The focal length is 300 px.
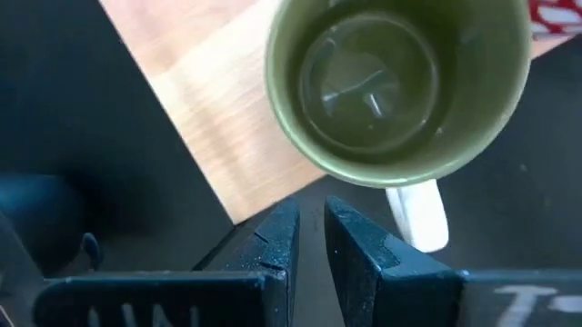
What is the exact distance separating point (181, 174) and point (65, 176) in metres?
0.13

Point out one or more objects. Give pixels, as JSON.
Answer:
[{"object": "green mug", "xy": [399, 86]}]

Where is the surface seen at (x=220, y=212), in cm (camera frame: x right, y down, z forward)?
(-6.4, 4.4, 27.4)

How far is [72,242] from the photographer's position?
0.26 metres

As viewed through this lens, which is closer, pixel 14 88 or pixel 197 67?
pixel 197 67

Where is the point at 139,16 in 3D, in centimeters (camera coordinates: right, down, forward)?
(-11.0, -10.8, 21.5)

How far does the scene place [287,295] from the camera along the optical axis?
7.1 cm

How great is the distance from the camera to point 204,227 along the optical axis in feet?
0.91

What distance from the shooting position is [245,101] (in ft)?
0.69

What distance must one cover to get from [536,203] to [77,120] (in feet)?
1.35

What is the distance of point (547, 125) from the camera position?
0.23m

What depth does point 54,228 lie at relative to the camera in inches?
9.47

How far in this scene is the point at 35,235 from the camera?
223 millimetres

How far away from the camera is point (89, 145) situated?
28.5cm

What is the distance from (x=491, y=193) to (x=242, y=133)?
20.5cm

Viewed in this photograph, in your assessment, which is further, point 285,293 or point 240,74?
point 240,74

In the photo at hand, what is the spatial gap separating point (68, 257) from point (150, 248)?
0.07 meters

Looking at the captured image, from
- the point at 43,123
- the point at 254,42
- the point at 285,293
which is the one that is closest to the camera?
the point at 285,293
